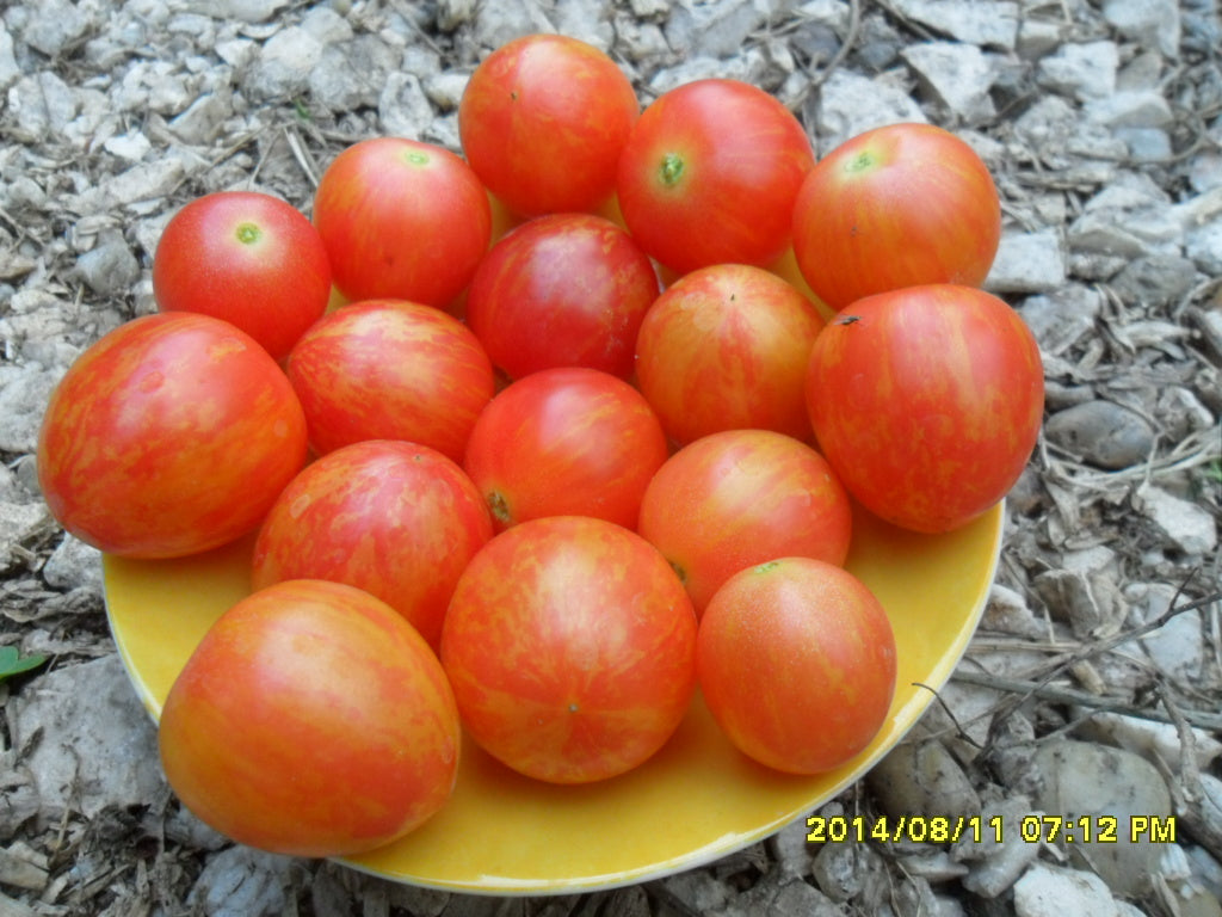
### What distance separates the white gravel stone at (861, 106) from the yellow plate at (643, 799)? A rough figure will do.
261 mm

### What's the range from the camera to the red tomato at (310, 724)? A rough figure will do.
305 mm

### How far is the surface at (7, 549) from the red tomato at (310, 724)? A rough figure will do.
152 mm

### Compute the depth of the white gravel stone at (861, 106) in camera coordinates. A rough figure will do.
514 mm

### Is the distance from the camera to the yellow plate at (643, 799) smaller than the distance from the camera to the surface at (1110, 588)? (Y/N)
Y

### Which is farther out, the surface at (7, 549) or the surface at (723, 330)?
the surface at (7, 549)

